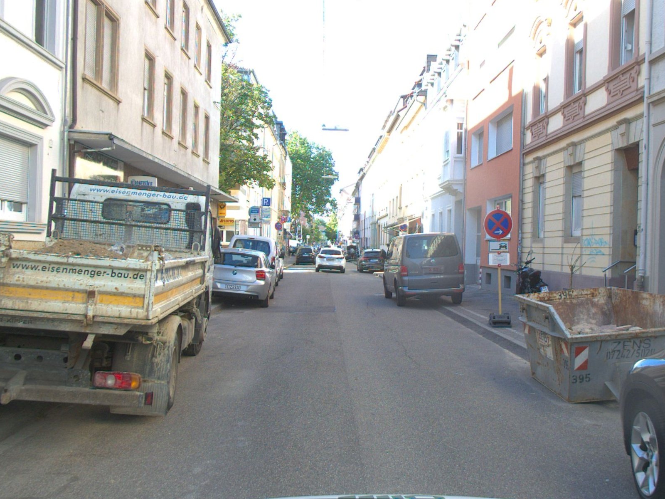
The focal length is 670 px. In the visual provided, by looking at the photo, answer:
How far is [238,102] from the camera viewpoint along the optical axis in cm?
4299

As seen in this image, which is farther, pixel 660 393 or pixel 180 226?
pixel 180 226

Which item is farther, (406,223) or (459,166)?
(406,223)

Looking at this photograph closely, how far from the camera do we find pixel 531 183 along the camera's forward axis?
782 inches

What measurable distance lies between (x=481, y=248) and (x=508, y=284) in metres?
6.17

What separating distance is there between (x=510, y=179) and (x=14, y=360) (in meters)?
18.8

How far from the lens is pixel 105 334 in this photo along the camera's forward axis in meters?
4.86

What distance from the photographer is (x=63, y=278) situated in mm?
4746

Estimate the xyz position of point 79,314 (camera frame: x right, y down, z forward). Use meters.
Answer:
(-1.77, 0.43, 4.77)

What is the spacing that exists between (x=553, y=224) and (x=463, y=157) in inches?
455

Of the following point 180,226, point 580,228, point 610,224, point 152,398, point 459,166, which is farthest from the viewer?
point 459,166

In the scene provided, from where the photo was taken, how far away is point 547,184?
18429 mm

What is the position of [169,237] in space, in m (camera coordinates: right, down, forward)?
(-2.22, -0.16, 9.23)

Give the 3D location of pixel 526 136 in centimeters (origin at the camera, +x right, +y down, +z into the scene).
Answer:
(596, -330, 2042)

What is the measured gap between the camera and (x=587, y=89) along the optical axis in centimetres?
1550

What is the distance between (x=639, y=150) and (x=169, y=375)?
1112 cm

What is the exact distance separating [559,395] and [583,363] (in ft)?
2.07

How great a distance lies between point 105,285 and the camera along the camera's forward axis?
189 inches

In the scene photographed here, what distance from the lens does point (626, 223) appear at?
1405 cm

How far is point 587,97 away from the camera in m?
15.6

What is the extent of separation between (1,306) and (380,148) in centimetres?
6931

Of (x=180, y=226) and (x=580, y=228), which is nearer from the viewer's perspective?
(x=180, y=226)

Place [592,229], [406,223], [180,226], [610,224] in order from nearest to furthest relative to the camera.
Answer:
[180,226], [610,224], [592,229], [406,223]
